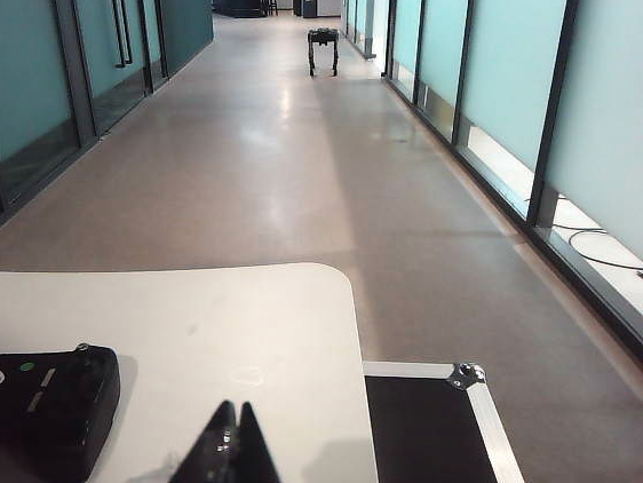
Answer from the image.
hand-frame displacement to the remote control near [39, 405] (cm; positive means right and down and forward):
[-17.2, 24.0, 18.2]
